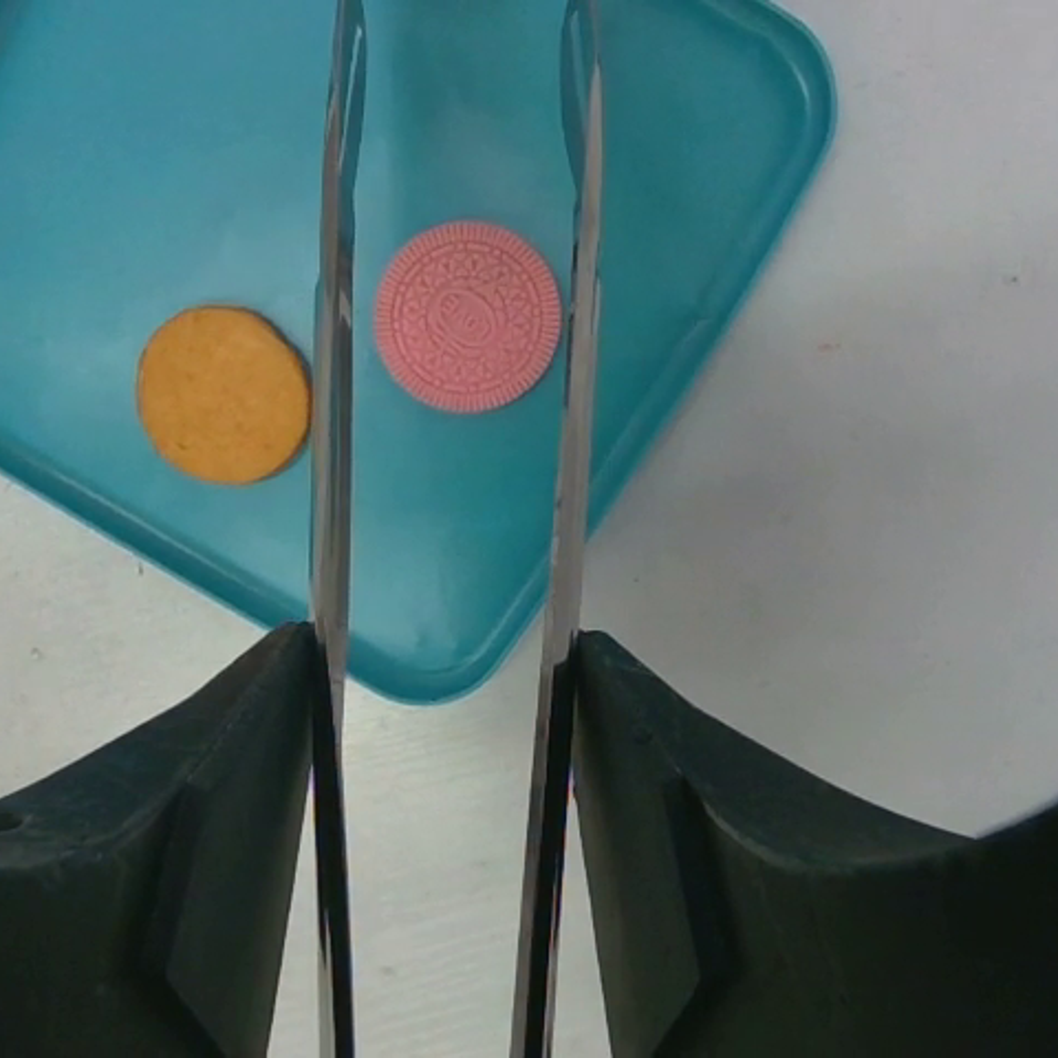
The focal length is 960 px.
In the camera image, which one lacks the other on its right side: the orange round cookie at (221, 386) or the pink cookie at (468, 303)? the pink cookie
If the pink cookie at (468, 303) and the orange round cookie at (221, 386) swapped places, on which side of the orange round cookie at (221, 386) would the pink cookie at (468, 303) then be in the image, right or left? left
